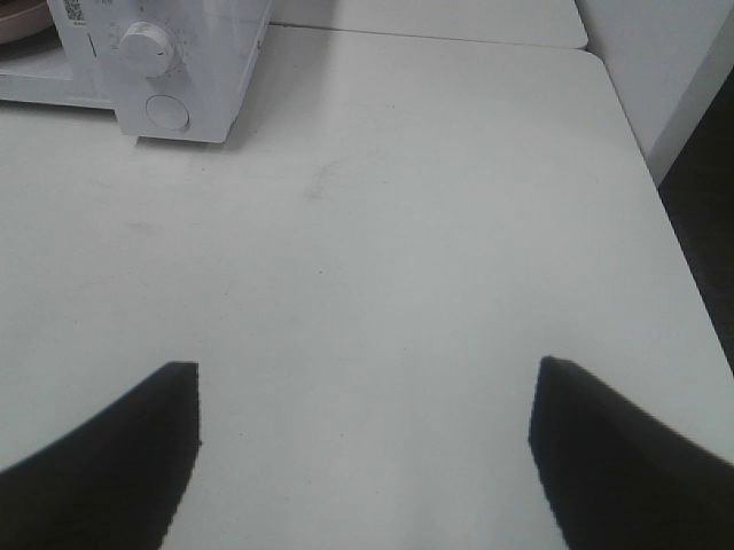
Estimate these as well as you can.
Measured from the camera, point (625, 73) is 0.64 metres away.
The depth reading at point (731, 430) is 0.38 metres.
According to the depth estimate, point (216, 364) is 0.39 metres from the camera.
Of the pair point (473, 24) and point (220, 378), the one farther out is point (473, 24).
